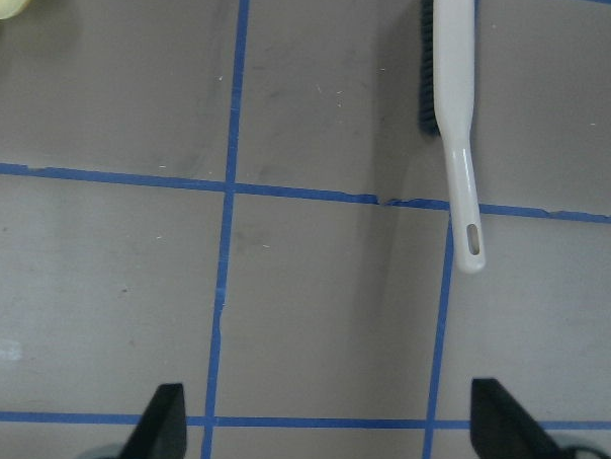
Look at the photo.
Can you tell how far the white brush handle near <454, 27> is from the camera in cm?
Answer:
43.6
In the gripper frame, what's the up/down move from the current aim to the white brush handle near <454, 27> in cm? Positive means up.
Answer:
+21.2
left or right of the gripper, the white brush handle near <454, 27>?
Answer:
right
